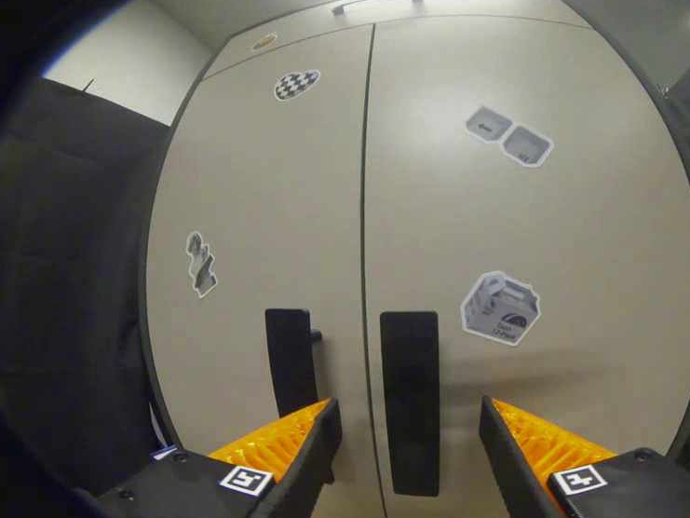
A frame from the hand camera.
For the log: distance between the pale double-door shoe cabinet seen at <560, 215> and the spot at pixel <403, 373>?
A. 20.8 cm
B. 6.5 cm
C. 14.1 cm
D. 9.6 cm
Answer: C. 14.1 cm
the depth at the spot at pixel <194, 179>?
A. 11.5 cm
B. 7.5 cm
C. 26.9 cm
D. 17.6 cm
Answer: C. 26.9 cm
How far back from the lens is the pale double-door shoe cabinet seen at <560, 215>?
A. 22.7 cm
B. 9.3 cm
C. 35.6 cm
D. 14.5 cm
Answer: D. 14.5 cm
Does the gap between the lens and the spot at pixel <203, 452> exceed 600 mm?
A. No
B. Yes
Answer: A. No
